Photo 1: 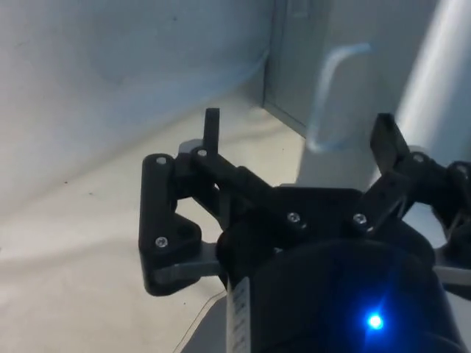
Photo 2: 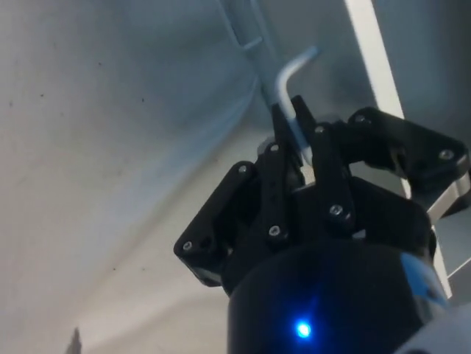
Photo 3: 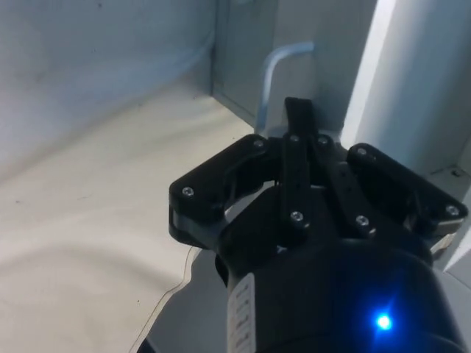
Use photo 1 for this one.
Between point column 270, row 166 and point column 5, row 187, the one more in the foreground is point column 5, row 187.
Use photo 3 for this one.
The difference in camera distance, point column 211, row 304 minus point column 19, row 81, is forty inches.
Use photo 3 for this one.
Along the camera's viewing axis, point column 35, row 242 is twenty-one inches out.
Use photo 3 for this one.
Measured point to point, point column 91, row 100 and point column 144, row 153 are four inches apart.
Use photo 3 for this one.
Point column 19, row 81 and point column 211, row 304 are forty-four inches apart.
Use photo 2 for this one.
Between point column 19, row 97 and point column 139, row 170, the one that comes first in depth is point column 19, row 97.
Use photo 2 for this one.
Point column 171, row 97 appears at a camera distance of twenty inches.
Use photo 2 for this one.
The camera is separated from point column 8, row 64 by seventeen inches.
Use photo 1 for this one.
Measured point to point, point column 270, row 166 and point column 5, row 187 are fifteen inches apart.
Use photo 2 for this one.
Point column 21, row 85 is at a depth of seventeen inches.
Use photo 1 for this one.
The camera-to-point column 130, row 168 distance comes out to twenty-one inches.
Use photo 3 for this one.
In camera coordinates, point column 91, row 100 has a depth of eighteen inches.
